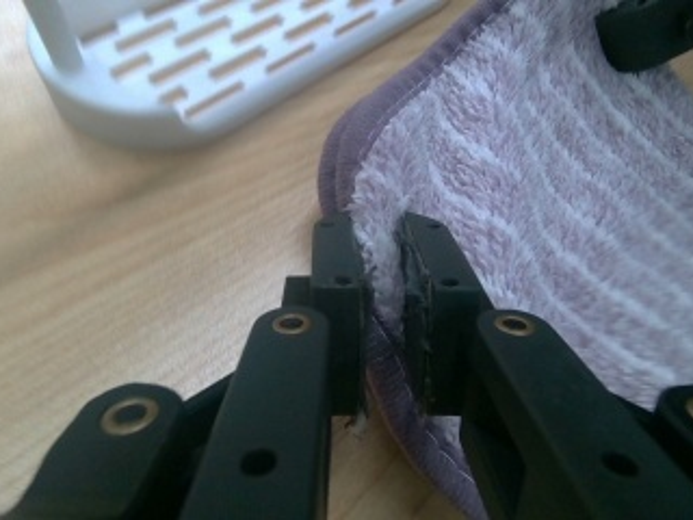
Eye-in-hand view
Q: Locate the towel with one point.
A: (579, 204)
